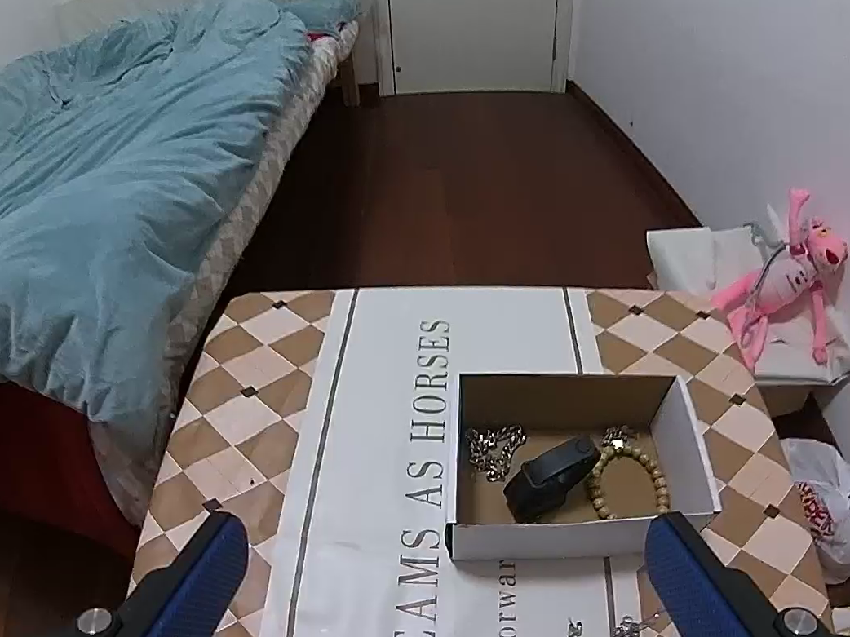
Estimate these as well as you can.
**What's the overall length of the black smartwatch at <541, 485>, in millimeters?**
74 mm

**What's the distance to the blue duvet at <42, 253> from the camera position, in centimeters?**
37.1 cm

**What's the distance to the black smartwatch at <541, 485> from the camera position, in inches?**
13.2 in

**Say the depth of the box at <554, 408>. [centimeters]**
39.6 cm

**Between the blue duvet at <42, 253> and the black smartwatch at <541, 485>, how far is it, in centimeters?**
50.7 cm

